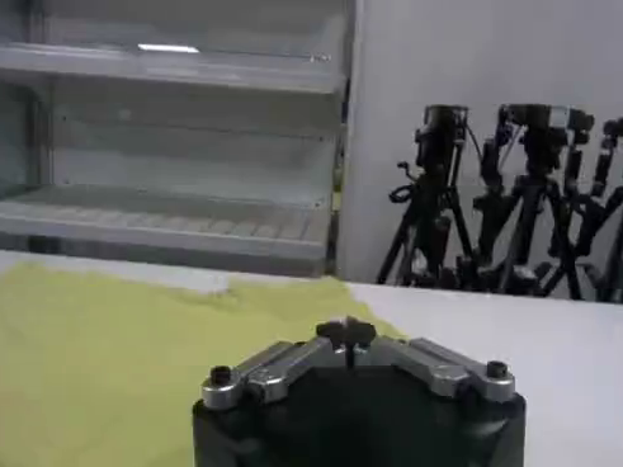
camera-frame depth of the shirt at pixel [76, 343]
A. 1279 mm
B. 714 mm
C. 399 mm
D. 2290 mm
C
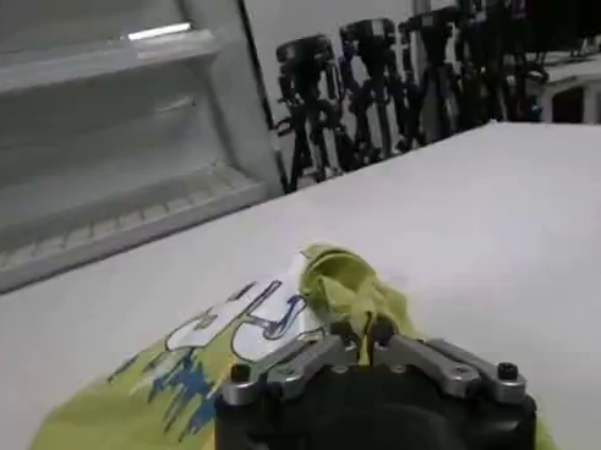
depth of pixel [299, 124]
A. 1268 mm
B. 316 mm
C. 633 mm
A
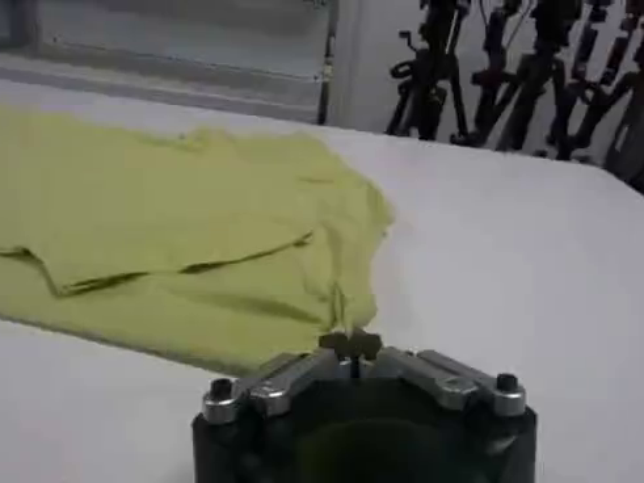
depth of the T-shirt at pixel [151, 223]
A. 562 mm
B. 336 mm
B
